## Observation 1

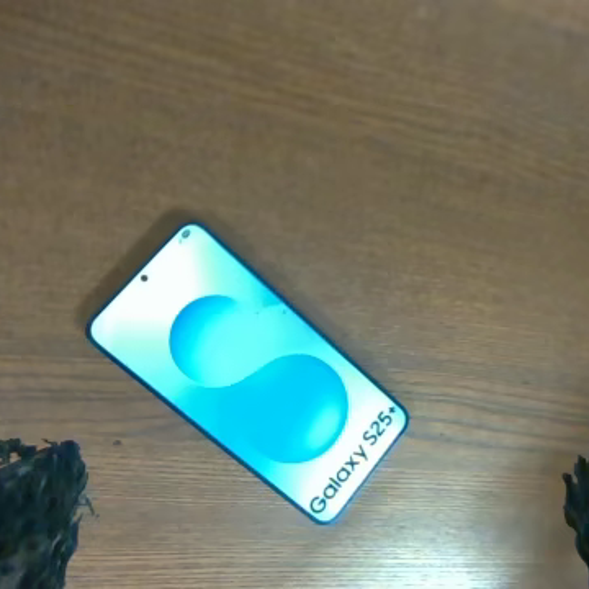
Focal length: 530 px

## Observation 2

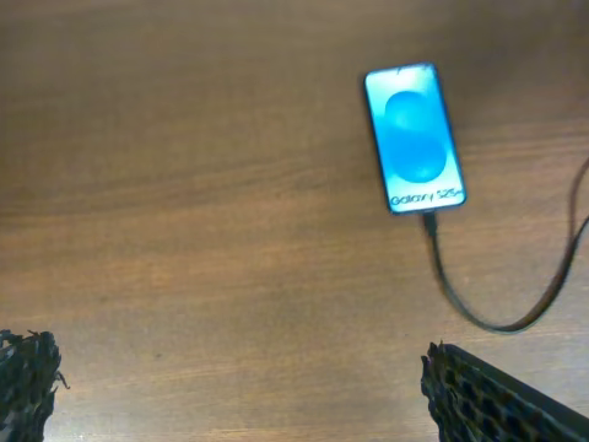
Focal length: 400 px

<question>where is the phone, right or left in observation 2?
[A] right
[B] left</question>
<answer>A</answer>
